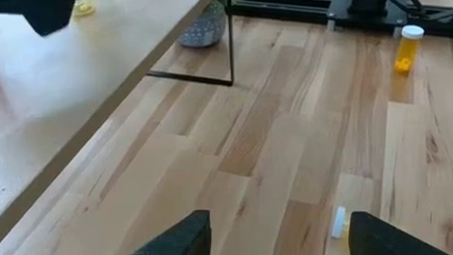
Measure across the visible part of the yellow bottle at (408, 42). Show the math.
Actual span ≈ 6.3 cm
Edge pixels: (397, 72), (415, 26)
Span in pixels = sqrt((415 - 397)^2 + (72 - 26)^2) = 49 px
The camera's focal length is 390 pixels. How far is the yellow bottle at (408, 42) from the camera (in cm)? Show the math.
Depth = focal length * actual span / span in pixels = 390 * 6.3 / 49 = 50.1 cm
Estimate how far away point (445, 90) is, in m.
0.51
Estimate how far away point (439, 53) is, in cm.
57.6
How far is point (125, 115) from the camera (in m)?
0.48
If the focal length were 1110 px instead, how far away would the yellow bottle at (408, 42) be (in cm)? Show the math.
Depth = focal length * actual span / span in pixels = 1110 * 6.3 / 49 = 142.7 cm
